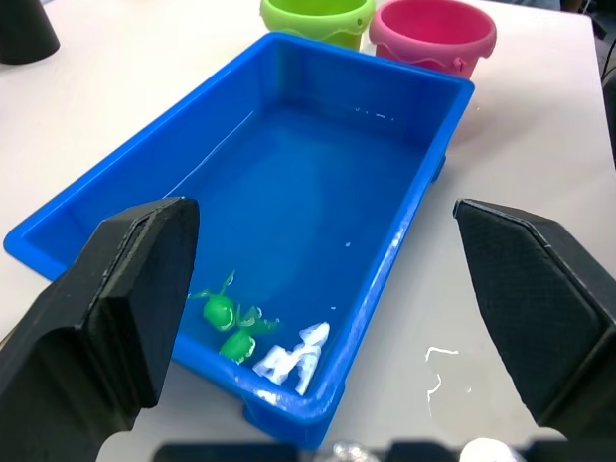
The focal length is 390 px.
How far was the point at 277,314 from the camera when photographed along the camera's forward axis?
232 millimetres

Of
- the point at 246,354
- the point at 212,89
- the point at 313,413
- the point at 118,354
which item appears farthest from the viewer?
the point at 212,89

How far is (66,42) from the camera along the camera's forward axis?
0.510m

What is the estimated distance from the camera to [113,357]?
0.199 feet

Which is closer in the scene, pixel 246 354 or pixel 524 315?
pixel 524 315

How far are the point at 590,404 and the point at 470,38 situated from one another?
0.409 metres

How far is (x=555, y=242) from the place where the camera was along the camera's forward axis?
6.9 cm

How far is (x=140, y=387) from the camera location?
0.065 metres

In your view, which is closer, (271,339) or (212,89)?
(271,339)

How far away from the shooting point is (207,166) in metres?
0.319

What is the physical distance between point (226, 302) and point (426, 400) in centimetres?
12.7

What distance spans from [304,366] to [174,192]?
6.59 inches

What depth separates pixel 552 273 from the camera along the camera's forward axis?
0.064m

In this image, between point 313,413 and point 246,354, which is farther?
point 246,354

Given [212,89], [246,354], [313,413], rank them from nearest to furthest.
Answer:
[313,413]
[246,354]
[212,89]

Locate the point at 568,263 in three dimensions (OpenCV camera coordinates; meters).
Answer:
(0.044, 0.005, 0.064)

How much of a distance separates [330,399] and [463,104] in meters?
0.244

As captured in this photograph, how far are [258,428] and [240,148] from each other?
23.0 cm

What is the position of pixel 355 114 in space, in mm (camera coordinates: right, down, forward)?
(44, -109, 364)

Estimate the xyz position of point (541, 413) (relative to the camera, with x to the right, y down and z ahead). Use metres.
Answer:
(0.042, 0.033, 0.068)

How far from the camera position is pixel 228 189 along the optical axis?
0.307 m

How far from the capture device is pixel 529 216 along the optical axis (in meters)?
0.078

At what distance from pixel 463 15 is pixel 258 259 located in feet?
1.085
